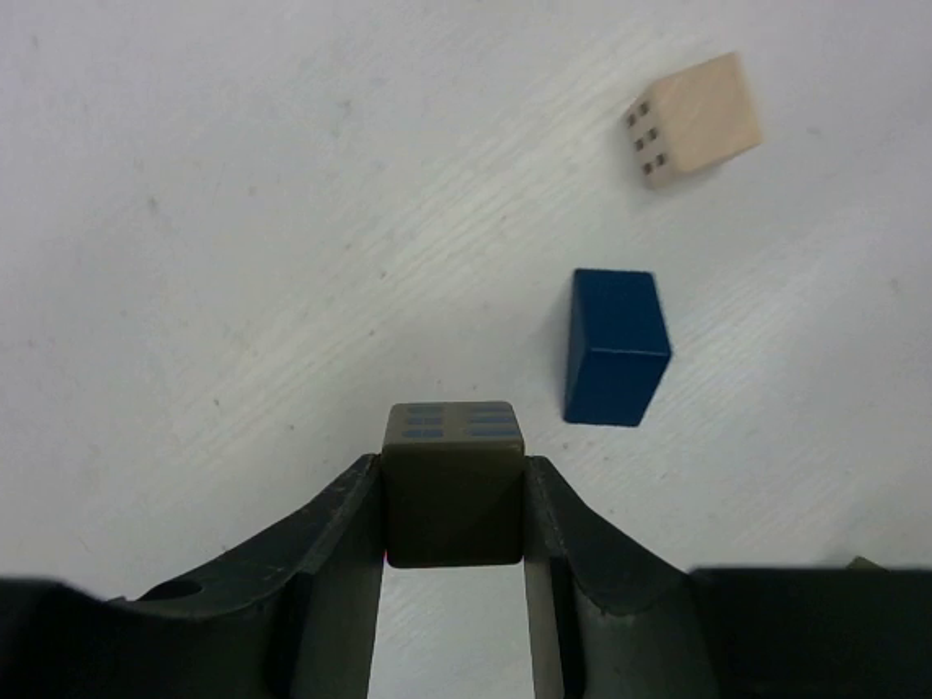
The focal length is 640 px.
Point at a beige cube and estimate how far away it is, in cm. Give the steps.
Location: (696, 118)
Opposite edges: (674, 74), (709, 169)
Size in the image = sqrt((709 - 674)^2 + (169 - 74)^2) = 101 px
Physical size: about 3.1 cm
Distance from the camera = focal length * physical size / size in the image = 640 * 3.1 / 101 = 19.6 cm
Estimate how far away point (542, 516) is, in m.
0.11
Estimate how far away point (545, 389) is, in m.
0.23
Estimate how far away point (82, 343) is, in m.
0.22
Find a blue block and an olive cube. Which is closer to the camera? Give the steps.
Blue block: pixel (616, 347), depth: about 20.6 cm
Olive cube: pixel (454, 466), depth: about 14.0 cm
Compare the depths: 14.0 < 20.6
Answer: olive cube
